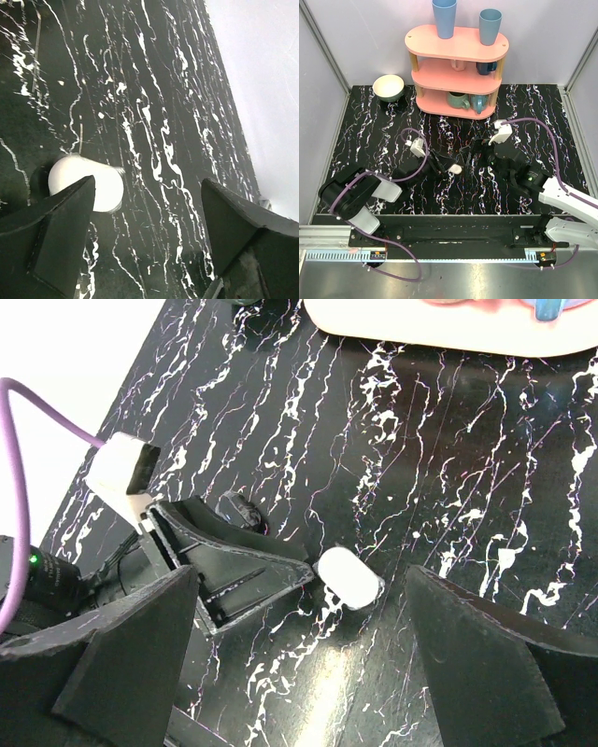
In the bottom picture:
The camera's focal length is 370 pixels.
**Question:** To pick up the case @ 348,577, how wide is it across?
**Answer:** Somewhere near 4.1 centimetres.

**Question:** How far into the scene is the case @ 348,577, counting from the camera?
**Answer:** The depth is 35.1 centimetres.

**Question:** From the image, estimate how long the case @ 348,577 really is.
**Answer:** Probably 6.8 centimetres.

